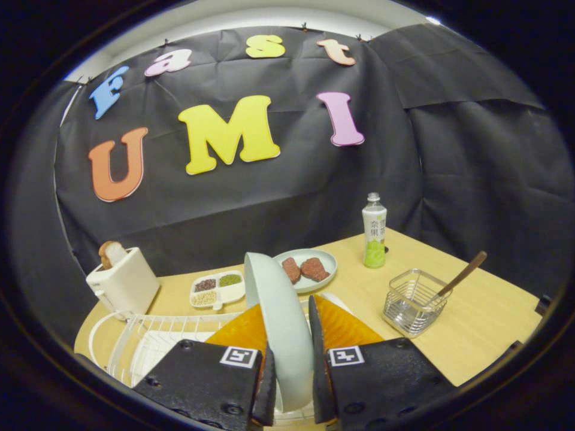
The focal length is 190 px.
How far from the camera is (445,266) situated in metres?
0.364

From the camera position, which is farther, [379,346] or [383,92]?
[383,92]

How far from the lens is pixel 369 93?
67.4 cm

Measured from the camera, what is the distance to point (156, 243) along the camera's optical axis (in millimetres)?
596

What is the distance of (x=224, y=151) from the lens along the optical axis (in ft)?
2.008

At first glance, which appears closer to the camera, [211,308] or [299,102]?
[211,308]

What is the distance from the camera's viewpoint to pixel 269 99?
23.72 inches

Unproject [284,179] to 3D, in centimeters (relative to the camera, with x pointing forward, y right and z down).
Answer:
(68.0, -1.2, -14.8)

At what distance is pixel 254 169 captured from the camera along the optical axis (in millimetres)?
649

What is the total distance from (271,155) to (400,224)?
0.716 meters

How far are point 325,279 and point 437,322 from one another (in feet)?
0.931

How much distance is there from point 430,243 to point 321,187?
2.467 feet

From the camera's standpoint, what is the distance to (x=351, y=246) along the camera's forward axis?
630mm

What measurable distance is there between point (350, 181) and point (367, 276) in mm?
457

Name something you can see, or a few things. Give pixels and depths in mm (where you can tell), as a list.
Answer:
- green drink bottle (374,230): 434 mm
- pale blue-green plate (273,287)
- white toaster (124,286)
- small wire basket (412,302)
- white wire dish rack (146,341)
- wooden table (481,323)

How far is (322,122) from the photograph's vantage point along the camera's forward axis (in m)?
0.668

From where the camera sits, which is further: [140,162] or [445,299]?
[140,162]

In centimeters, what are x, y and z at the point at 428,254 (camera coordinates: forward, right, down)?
(45.0, 42.0, 13.2)
